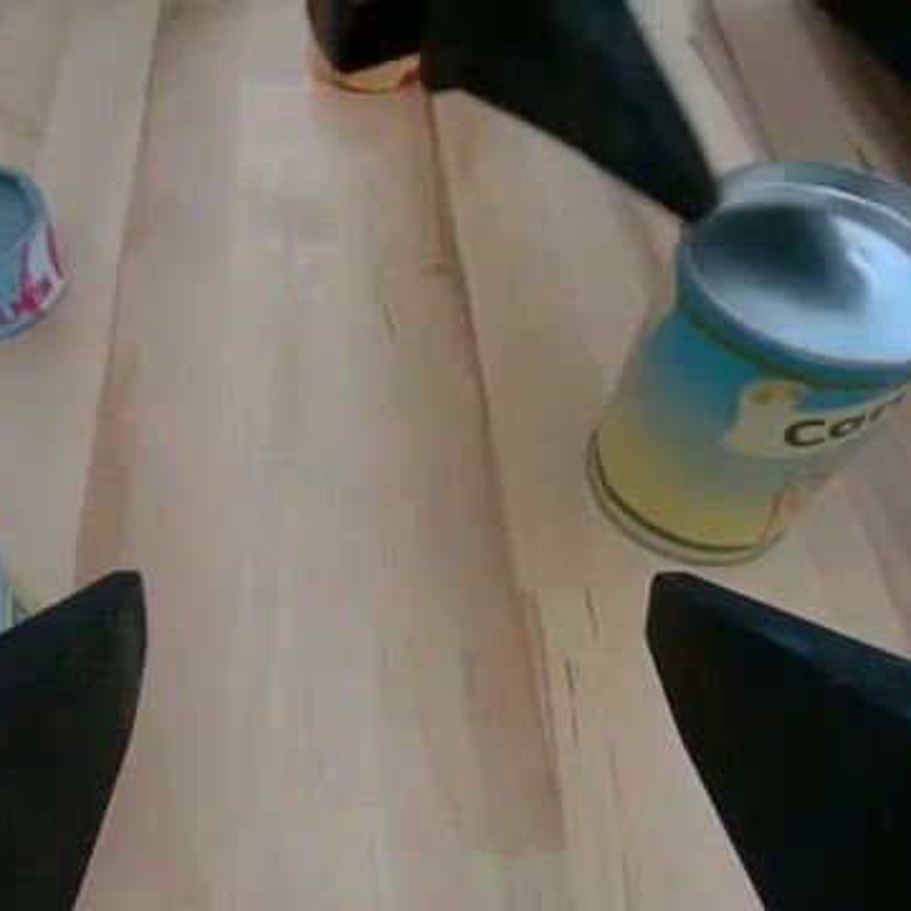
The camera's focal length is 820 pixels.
<question>How long is the can near x=831, y=282, as best you can tell in centimetres? Number only.</question>
<answer>12</answer>
<question>Before I do anything, I need to know how wide the can near x=831, y=282 is. In centimetres, please. Number only.</question>
<answer>6</answer>
<question>Camera-to-can near x=831, y=282 range in centimetres? Number only.</question>
<answer>19</answer>
